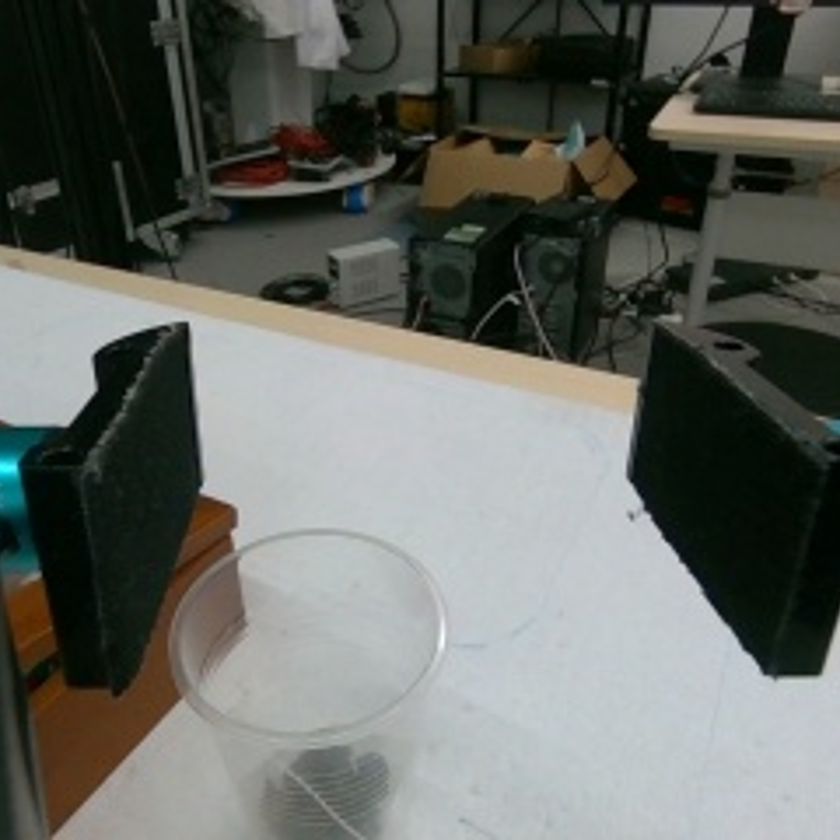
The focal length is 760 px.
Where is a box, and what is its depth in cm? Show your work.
Pixel: (484, 159)
Opposite edges: (430, 169), (622, 157)
Size in the image = sqrt((622 - 430)^2 + (169 - 157)^2) = 192 px
Actual size: about 65.9 cm
Depth = focal length * actual size / size in the image = 760 * 65.9 / 192 = 260.9 cm
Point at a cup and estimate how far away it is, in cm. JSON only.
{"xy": [309, 624], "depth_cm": 23.3}
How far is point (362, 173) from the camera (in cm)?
302.4
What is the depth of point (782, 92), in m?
1.35
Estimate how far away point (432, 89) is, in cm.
326.3
